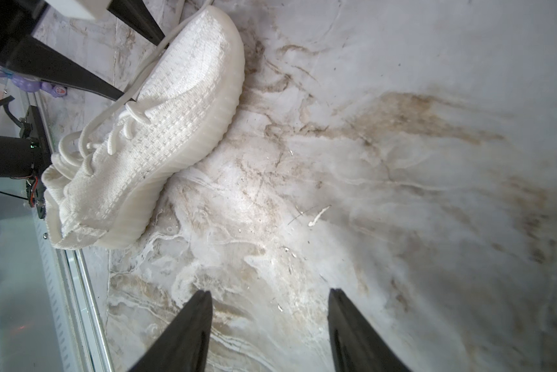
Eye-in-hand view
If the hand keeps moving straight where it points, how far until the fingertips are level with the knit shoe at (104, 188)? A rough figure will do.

9 centimetres

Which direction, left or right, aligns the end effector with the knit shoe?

left

